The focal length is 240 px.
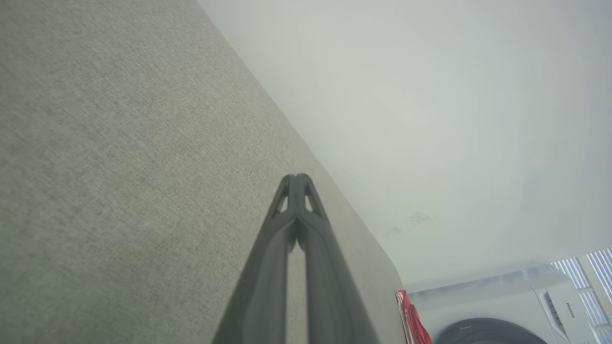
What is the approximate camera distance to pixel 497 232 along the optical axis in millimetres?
867

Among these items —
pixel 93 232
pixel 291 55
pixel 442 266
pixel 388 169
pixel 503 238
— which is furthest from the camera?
pixel 442 266

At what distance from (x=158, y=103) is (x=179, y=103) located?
22 mm

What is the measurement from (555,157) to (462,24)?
520 mm

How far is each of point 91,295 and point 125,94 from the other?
0.460 feet

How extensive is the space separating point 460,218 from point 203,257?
0.94m

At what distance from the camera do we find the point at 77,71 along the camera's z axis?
15.4 cm

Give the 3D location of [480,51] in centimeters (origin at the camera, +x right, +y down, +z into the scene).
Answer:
(41.7, -26.9, 54.2)

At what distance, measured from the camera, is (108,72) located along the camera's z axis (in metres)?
0.17

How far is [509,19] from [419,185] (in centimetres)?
49.4

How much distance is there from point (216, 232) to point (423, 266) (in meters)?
1.11

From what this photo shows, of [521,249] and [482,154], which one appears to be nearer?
[482,154]

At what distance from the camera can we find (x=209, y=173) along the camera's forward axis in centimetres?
21.2

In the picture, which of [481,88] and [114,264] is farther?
[481,88]

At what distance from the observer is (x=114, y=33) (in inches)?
7.47

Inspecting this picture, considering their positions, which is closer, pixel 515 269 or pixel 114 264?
pixel 114 264

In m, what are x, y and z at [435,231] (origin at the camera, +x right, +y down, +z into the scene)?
(0.507, 0.267, 0.906)

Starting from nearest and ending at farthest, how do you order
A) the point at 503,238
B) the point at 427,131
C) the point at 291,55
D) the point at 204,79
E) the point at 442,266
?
the point at 204,79, the point at 291,55, the point at 427,131, the point at 503,238, the point at 442,266

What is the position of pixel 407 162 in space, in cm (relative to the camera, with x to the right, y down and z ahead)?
(32.1, -0.6, 73.6)

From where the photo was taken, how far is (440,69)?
1.878 ft

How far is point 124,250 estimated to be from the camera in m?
0.14

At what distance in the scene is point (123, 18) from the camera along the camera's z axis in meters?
0.20

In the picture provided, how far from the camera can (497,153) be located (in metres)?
0.69
